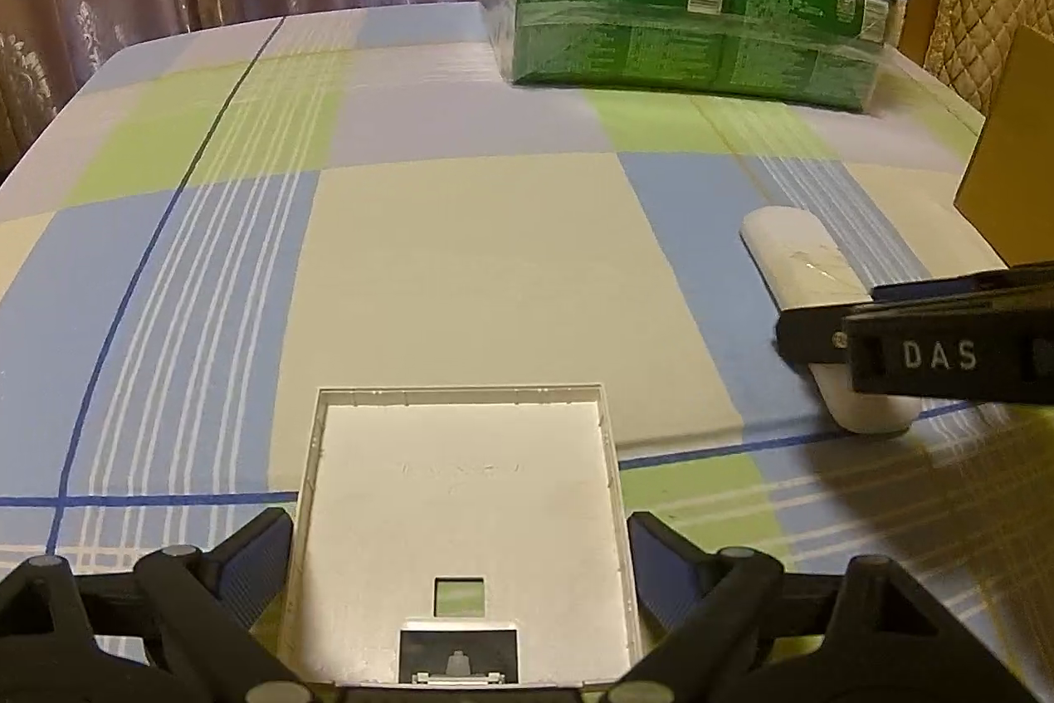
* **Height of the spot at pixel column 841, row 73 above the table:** 30 millimeters
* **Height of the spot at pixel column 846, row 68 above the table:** 35 millimeters
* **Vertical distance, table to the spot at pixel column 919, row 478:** 0 millimeters
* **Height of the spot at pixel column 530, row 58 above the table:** 19 millimeters
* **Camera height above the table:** 151 millimeters
